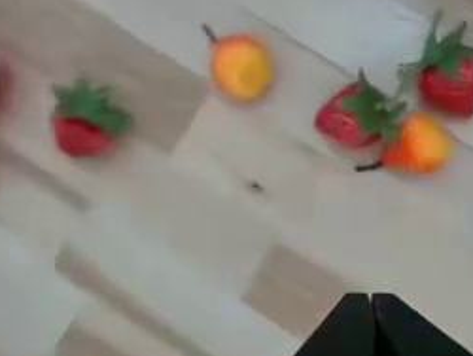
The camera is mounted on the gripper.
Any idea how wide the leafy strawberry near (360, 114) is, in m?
0.033
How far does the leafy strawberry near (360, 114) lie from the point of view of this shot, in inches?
11.5
